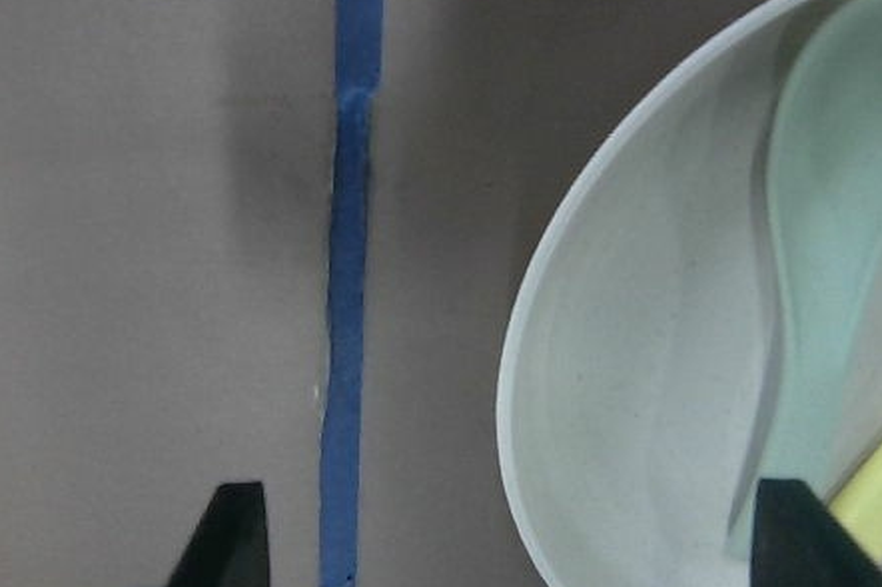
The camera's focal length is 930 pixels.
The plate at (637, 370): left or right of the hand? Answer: right
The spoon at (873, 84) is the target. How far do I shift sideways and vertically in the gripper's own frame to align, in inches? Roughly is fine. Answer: 3 right; 3 up
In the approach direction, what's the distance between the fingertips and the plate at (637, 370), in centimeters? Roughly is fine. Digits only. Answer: 8
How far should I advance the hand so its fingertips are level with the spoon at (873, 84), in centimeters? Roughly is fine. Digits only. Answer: 7
